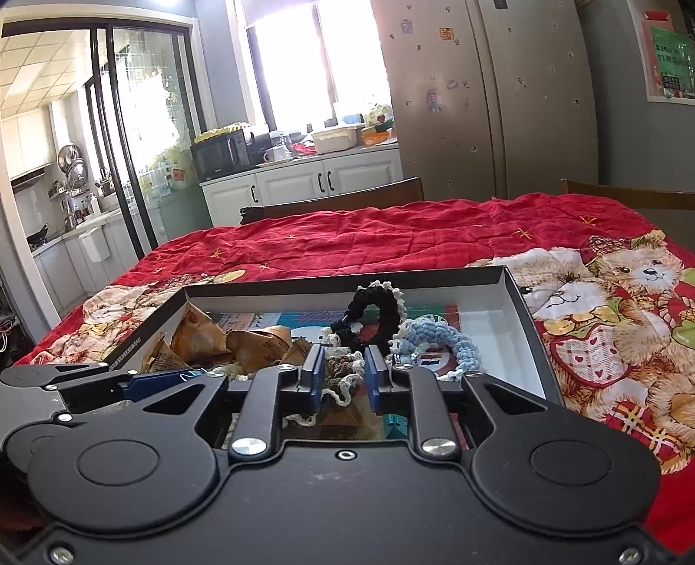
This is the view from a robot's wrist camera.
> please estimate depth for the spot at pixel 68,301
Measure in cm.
Approx. 256.5 centimetres.
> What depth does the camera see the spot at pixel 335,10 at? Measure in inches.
Approx. 65.3 inches.
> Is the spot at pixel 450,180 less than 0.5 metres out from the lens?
Nope.
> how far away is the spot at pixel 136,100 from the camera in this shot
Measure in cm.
Approx. 154.9 centimetres.
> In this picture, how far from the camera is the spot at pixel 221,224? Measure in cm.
Approx. 209.9 centimetres.
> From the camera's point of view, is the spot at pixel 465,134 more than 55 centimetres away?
Yep.
